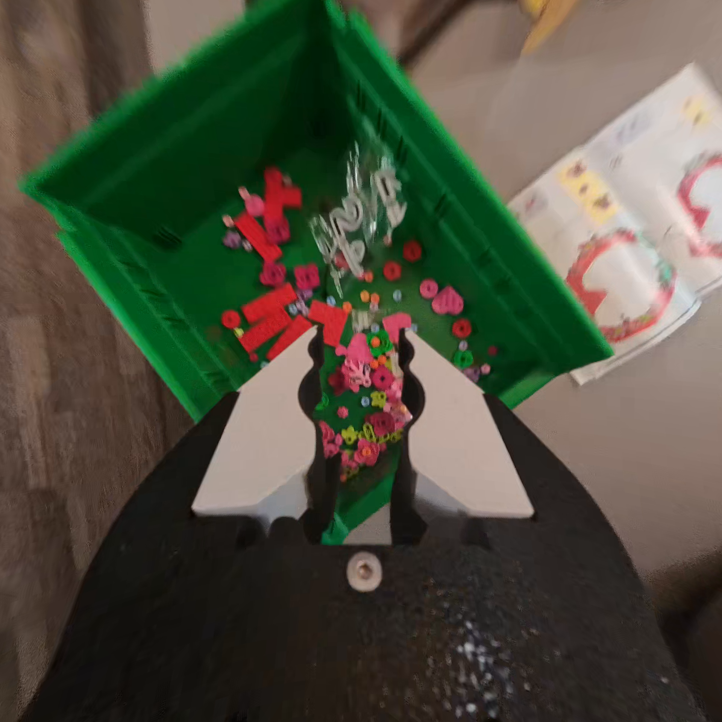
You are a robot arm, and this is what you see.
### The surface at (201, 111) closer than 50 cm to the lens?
Yep

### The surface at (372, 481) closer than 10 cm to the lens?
Nope

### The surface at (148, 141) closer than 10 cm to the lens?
Nope

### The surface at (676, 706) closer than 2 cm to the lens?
Nope

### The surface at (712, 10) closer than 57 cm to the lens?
Yep

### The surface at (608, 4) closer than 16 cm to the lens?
Nope

